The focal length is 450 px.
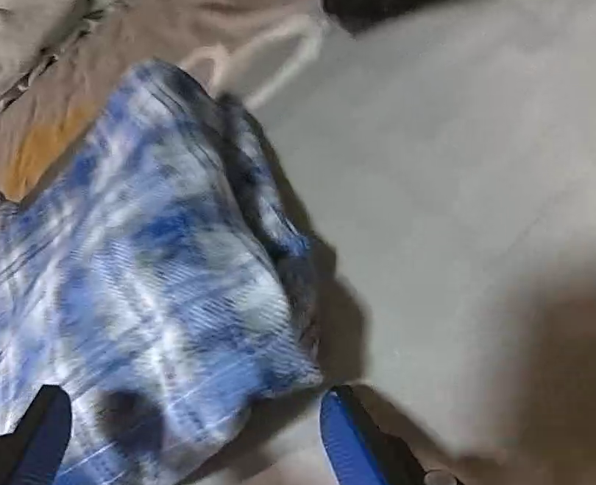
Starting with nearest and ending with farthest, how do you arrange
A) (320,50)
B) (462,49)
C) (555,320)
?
(555,320) < (462,49) < (320,50)

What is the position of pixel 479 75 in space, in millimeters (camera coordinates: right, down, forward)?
(76, -66, 163)

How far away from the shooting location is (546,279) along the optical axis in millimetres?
114

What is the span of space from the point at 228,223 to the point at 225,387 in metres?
0.051

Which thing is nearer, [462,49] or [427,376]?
[427,376]

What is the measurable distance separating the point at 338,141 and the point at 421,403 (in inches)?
4.34

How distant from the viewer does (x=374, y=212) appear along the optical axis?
0.513 feet

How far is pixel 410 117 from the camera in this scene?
17.1 centimetres

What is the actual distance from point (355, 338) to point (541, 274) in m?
0.060

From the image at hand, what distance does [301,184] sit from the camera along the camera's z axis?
182 mm

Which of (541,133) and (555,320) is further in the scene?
(541,133)

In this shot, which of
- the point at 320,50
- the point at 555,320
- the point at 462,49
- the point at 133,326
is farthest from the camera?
the point at 320,50

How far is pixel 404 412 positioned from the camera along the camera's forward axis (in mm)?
116

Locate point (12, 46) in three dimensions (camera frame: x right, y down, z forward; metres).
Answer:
(-0.370, -0.281, 0.485)

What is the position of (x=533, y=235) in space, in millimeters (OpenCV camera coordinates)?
(71, -3, 123)

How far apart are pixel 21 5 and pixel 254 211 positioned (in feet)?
1.807

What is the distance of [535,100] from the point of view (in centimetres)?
14.4

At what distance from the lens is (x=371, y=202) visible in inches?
6.29

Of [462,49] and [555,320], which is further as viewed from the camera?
[462,49]

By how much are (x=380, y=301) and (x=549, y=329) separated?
0.174 ft

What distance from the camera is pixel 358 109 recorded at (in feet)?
0.618

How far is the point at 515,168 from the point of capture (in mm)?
136
